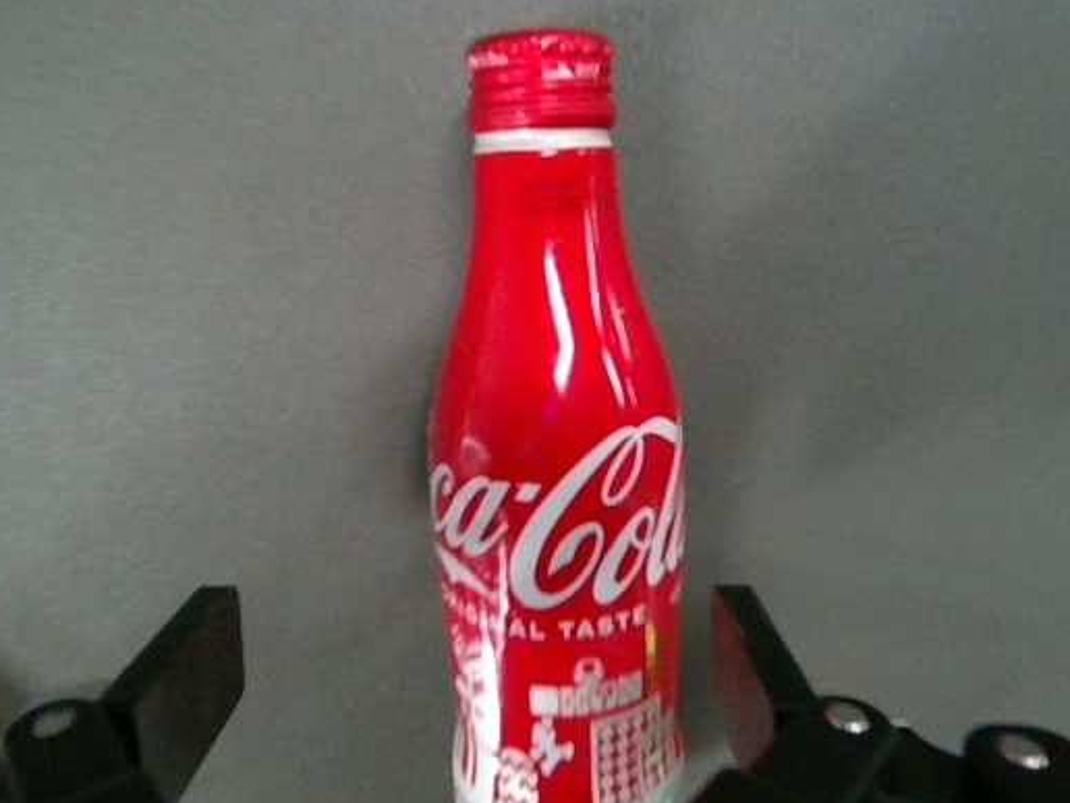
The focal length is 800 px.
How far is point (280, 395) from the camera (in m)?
0.184
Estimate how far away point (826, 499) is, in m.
0.195
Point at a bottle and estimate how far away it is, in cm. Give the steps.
Location: (556, 430)
Edge pixels: (430, 426), (679, 426)
Size in the image = 679 - 430 = 249 px
Actual size ≈ 4.6 cm
Depth = focal length × actual size / size in the image = 800 × 4.6 / 249 = 14.8 cm
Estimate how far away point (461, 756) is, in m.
0.161
